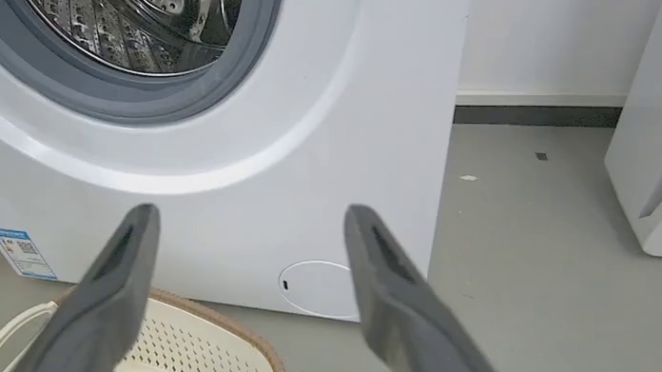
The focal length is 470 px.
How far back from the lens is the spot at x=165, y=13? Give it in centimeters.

about 77.4 centimeters

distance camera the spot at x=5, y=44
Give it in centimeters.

about 42.7 centimeters

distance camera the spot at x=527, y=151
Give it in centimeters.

about 93.0 centimeters

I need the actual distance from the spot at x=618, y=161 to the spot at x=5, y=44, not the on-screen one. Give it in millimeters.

about 853 millimeters

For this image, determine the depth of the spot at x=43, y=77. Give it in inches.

about 17.7 inches

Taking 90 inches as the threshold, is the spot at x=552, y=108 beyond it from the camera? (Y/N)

N

